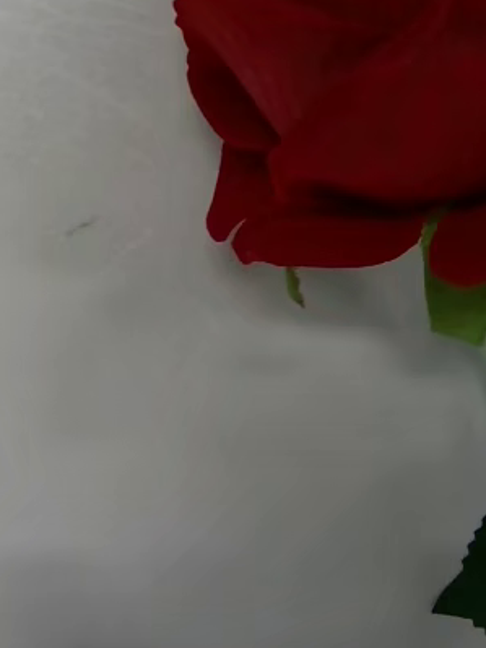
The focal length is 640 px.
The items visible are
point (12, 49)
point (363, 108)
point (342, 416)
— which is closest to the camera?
point (363, 108)

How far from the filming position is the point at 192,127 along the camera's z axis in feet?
0.46

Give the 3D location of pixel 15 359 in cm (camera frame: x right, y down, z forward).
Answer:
(-5.1, 0.8, 14.2)

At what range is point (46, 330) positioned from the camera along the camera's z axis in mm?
142

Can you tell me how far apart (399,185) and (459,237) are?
0.01 meters

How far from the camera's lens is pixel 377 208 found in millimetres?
110

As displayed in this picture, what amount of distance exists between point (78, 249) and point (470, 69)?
90mm

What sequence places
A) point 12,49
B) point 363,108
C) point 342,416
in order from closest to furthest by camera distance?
point 363,108 → point 12,49 → point 342,416

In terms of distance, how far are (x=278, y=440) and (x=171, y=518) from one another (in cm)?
3.1

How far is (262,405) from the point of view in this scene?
15.4 centimetres

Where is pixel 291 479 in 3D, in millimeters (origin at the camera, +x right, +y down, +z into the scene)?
(12, 38, 158)

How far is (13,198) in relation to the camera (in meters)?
0.14

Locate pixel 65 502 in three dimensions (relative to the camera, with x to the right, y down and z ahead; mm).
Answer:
(-41, 41, 149)

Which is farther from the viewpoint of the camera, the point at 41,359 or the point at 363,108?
the point at 41,359

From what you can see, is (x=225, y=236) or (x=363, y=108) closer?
(x=363, y=108)

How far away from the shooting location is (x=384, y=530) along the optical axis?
16.5cm

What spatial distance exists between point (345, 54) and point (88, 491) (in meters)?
0.11

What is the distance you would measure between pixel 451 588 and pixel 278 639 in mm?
46

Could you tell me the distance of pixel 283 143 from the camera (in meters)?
0.10

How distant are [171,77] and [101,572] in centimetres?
11.6

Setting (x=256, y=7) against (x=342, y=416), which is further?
(x=342, y=416)

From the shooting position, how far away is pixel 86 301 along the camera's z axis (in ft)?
0.47

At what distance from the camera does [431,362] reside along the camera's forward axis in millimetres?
160
